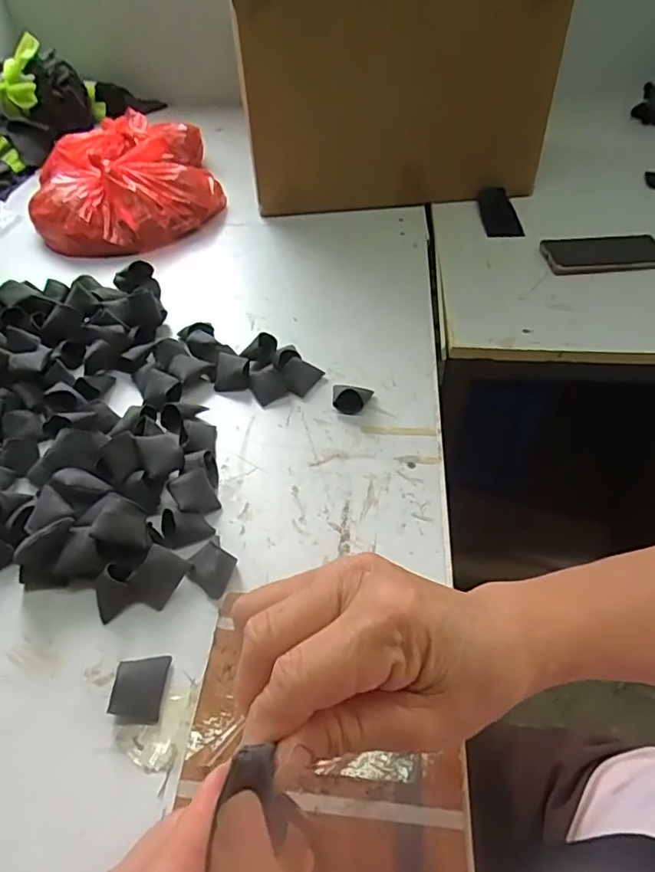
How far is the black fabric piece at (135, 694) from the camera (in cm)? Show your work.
Edge pixels: (145, 658), (130, 724)
Real size ~ 4.8 cm
Size in the image = sqrt((145 - 130)**2 + (724 - 658)**2) = 68 px
Focal length ~ 560 px
Distance from the camera = focal length * real size / size in the image = 560 * 4.8 / 68 = 39.5 cm
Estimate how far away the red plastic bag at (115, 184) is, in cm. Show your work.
Edge pixels: (28, 203), (227, 203)
Real size ~ 32.4 cm
Size in the image = 227 - 28 = 199 px
Distance from the camera = focal length * real size / size in the image = 560 * 32.4 / 199 = 91.2 cm
